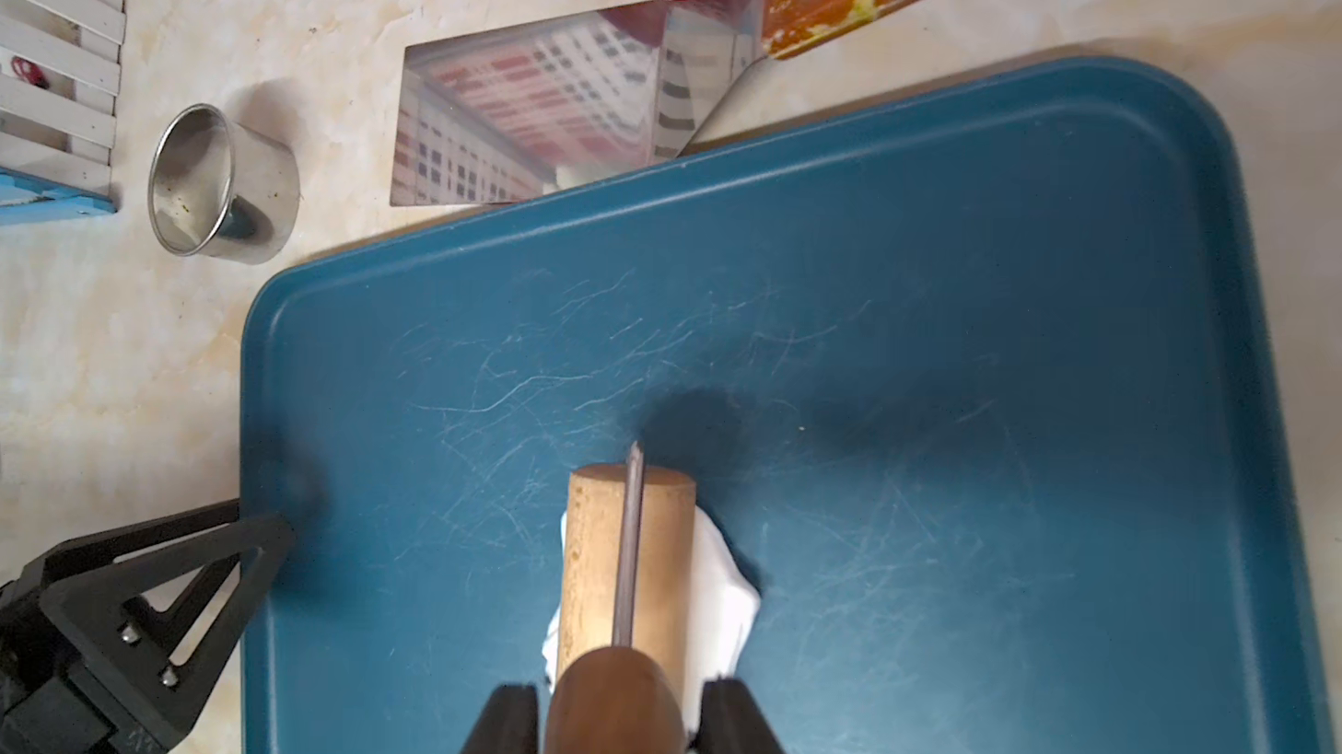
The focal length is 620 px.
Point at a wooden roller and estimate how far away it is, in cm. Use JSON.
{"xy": [589, 562], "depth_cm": 16.3}
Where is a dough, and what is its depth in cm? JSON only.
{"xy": [718, 601], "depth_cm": 19.4}
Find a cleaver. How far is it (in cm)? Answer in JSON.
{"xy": [527, 121], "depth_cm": 25.4}
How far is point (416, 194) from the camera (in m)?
0.278
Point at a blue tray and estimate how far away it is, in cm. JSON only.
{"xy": [968, 409], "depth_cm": 17.8}
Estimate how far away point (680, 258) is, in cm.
21.8
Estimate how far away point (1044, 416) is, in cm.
17.0
